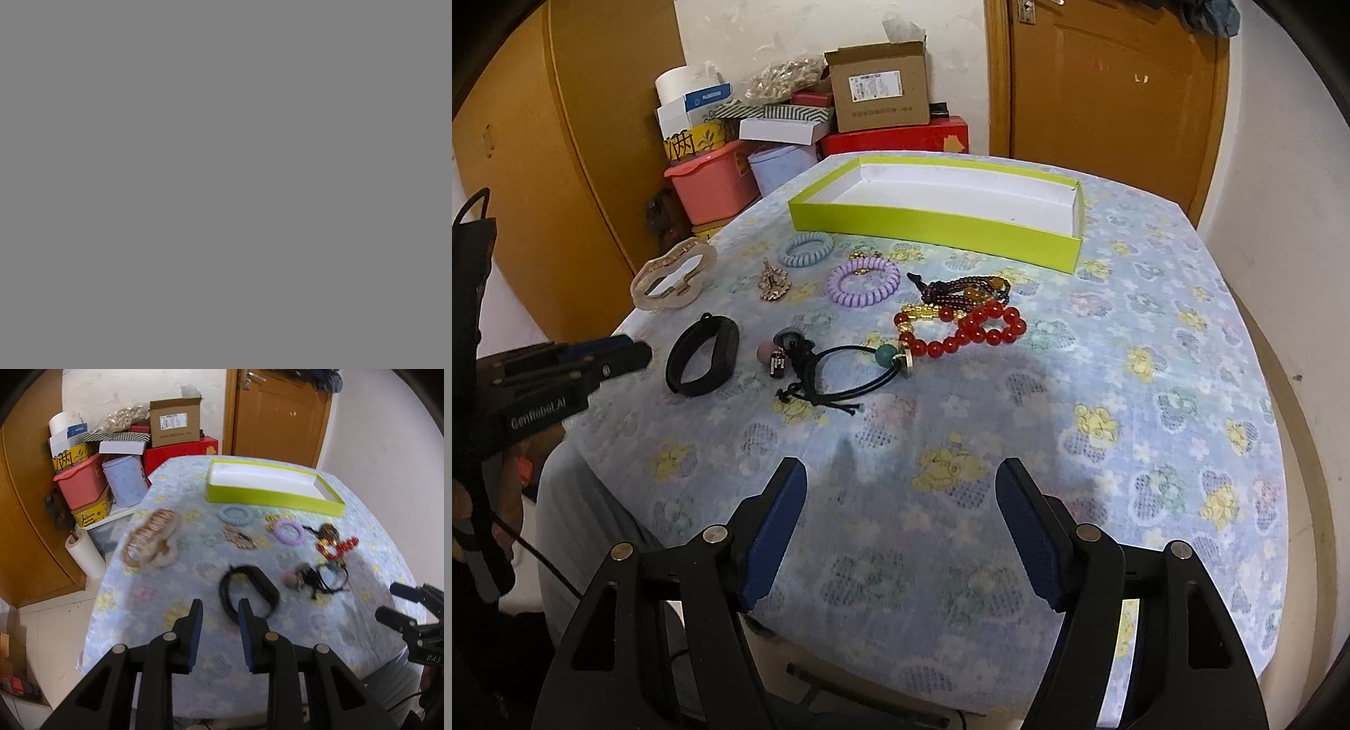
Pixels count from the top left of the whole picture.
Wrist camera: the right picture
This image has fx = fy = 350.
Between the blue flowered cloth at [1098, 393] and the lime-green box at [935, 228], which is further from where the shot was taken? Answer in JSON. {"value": "lime-green box"}
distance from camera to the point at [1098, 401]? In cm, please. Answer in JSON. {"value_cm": 17.2}
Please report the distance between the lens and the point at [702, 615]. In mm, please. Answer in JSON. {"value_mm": 46}
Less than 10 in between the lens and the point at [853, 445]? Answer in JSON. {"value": true}
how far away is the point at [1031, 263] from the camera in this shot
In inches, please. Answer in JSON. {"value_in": 10.0}
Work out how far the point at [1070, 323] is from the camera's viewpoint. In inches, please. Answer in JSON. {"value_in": 8.3}
